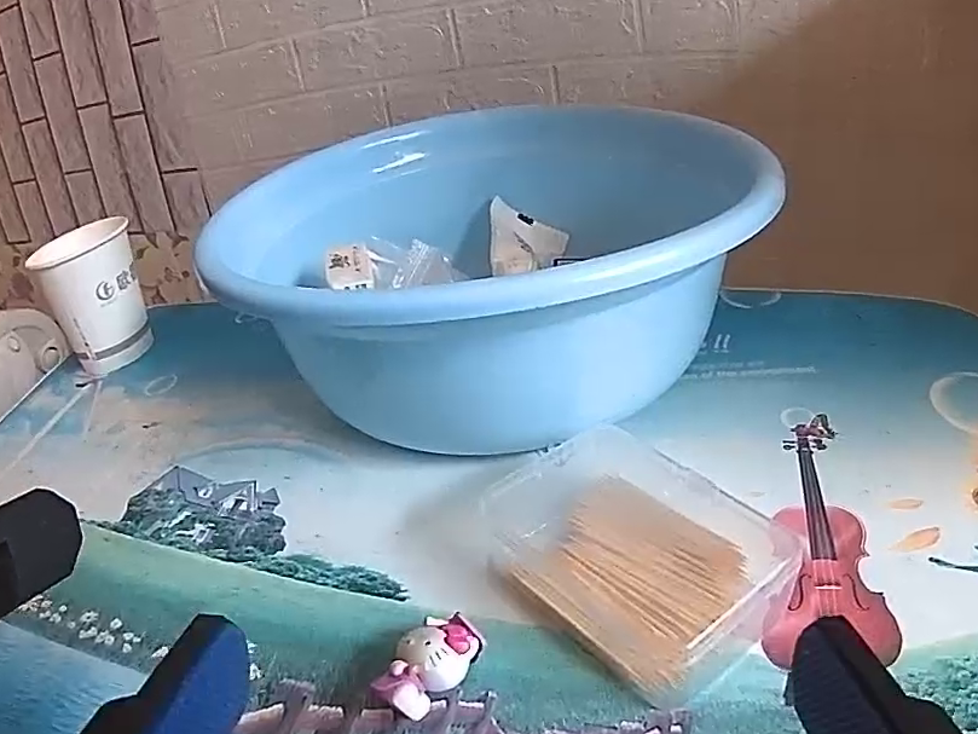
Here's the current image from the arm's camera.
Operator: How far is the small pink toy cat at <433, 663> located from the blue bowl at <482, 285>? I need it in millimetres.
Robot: It's about 108 millimetres.
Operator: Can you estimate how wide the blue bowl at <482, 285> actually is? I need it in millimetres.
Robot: Roughly 161 millimetres.
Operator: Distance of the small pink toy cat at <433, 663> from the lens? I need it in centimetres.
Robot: Somewhere near 19.9 centimetres.
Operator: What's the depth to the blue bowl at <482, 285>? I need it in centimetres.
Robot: Roughly 21.1 centimetres.
